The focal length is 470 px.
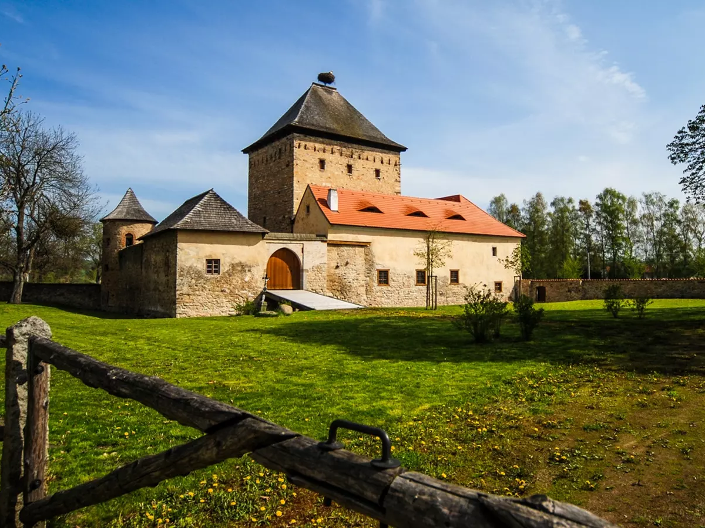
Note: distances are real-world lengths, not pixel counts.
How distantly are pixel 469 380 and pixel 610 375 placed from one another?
8.93 feet

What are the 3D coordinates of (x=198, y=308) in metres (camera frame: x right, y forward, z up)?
(-6.95, 21.53, -2.00)

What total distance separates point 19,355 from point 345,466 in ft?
9.45

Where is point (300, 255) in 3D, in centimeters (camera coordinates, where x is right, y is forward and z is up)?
(-277, 2531, 46)

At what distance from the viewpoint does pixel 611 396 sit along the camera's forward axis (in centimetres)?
721

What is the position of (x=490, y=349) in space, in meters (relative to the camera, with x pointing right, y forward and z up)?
(3.37, 11.49, -2.09)

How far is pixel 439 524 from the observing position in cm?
150

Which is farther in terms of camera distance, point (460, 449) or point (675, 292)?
point (675, 292)

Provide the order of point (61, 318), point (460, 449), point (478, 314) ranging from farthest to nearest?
point (61, 318) > point (478, 314) > point (460, 449)

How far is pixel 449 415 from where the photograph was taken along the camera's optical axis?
633cm

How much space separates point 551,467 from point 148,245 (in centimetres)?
2349

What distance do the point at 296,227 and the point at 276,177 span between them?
5656mm

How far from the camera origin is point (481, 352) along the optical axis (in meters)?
11.0

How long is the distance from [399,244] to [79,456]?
2494cm

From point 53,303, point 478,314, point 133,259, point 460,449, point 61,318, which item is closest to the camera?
point 460,449

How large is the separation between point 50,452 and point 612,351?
11040 millimetres

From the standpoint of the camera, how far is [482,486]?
166 inches

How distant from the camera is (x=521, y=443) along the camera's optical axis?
5.34 m

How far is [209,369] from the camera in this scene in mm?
9132

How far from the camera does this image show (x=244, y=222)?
2288 cm

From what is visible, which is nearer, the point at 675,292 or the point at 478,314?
the point at 478,314

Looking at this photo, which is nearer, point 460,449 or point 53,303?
point 460,449

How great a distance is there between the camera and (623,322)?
15521mm
